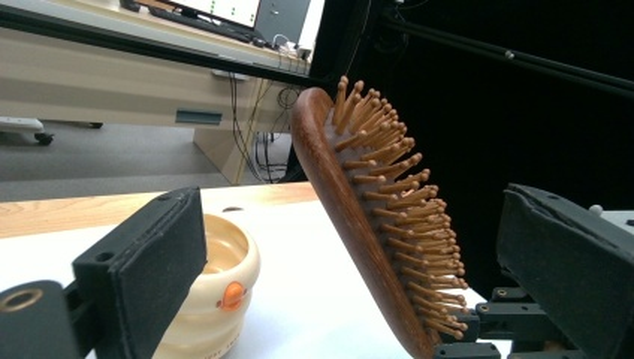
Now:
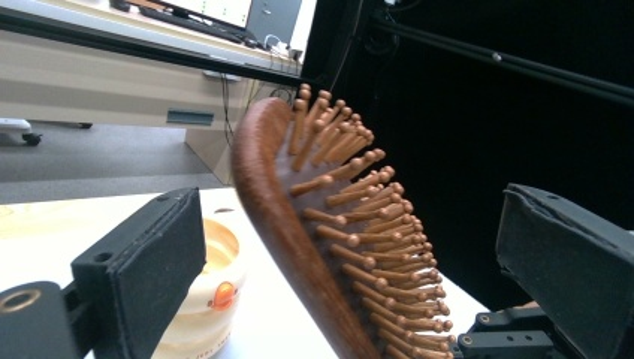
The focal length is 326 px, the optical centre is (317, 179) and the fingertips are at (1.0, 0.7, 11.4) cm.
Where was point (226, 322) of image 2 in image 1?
[235, 323]
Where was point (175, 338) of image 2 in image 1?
[182, 339]
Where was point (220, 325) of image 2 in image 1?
[229, 326]
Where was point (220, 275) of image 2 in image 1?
[229, 275]
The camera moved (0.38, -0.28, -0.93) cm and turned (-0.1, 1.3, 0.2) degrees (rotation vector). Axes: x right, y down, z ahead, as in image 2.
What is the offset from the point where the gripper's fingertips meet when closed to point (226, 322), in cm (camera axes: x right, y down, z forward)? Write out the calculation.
Same point in image 1: (235, 323)
Lens distortion: small
With the camera's turn undone = (235, 323) rotated by (0.1, -1.3, -0.2) degrees = (228, 323)
Parallax in x = 228 - 226 = 2 px, too small to triangulate
Depth by eye ≈ 27.1 cm
Right of the camera ≈ -7.7 cm
Down from the camera ≈ 12.0 cm
Offset = (right, down, depth) - fingertips = (-7.7, 12.0, 27.1) - (1.0, 0.7, 11.4) = (-8.7, 11.3, 15.7) cm
If I closed now, would that point be between the fingertips? no
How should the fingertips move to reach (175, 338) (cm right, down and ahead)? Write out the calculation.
Same point in image 1: (182, 339)
Lens distortion: small
With the camera's turn undone = (182, 339) rotated by (0.1, -1.3, -0.2) degrees = (174, 340)
Parallax in y = 340 - 338 = 2 px, too small to triangulate
Depth by eye ≈ 24.5 cm
Right of the camera ≈ -10.8 cm
Down from the camera ≈ 12.1 cm
Offset = (right, down, depth) - fingertips = (-10.8, 12.1, 24.5) - (1.0, 0.7, 11.4) = (-11.8, 11.4, 13.1) cm
If I closed now, would that point be between the fingertips? no
